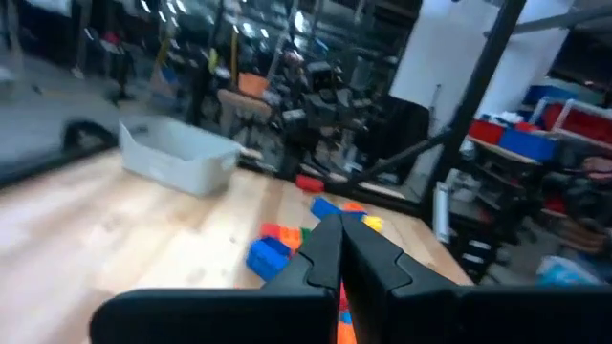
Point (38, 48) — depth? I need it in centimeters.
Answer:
364.1 centimeters
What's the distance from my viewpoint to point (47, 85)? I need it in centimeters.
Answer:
333.2 centimeters
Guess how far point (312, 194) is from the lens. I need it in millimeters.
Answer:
695 millimeters
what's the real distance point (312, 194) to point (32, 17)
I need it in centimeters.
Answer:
473.5 centimeters
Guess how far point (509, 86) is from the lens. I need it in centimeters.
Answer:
325.8 centimeters
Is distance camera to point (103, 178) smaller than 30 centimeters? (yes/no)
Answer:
no
